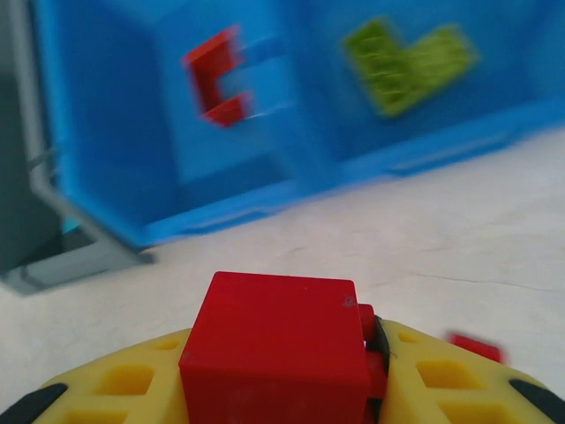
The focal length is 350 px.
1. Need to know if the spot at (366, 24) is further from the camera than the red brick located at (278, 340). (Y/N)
Y
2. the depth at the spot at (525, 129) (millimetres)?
Approx. 177 millimetres
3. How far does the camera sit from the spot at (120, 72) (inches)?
Approx. 11.2 inches
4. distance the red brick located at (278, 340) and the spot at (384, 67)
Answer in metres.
Approx. 0.216 metres
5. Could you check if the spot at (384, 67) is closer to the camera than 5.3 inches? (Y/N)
N
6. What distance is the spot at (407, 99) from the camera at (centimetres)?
Approx. 22.7 centimetres
